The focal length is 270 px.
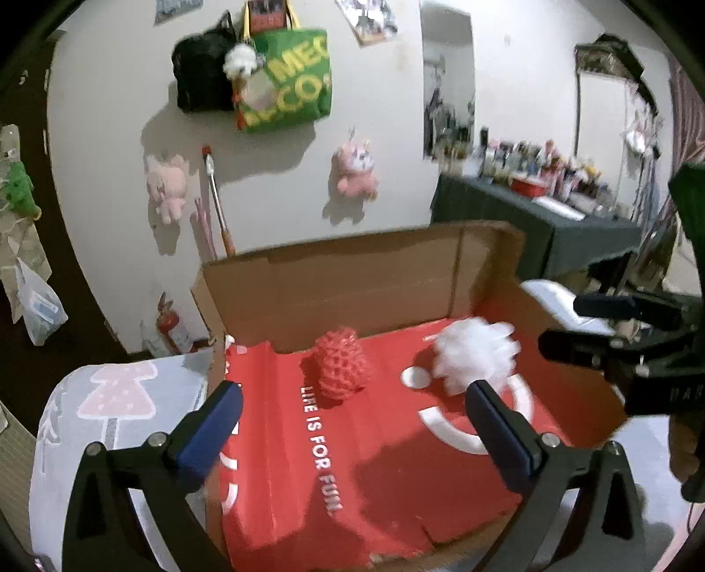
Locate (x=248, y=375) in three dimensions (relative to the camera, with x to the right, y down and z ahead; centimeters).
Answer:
(-11.2, 7.5, 26.6)

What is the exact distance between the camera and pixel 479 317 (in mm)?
357

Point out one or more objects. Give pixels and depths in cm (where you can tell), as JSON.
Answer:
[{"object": "cardboard box", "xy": [353, 281], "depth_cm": 28.6}, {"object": "red foam net", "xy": [342, 367]}]

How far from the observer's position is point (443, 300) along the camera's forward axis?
336 millimetres

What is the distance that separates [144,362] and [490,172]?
4.414 ft

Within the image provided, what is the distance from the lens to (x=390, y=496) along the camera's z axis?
0.18m

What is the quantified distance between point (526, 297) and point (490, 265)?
6.6 cm

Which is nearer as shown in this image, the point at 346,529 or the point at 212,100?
the point at 346,529

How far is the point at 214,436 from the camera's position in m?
0.08

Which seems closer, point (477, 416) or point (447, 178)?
point (477, 416)

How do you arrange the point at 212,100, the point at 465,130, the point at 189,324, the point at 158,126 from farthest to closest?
the point at 189,324 > the point at 465,130 > the point at 158,126 > the point at 212,100

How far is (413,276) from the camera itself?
302mm

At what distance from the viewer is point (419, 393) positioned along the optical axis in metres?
0.27

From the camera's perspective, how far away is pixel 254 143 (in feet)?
2.79

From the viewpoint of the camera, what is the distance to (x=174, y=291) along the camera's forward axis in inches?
43.00

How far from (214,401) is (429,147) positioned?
127.7 cm

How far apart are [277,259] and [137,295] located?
126.9cm

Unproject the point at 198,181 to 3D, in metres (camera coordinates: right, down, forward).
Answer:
(-0.611, -0.492, 0.861)
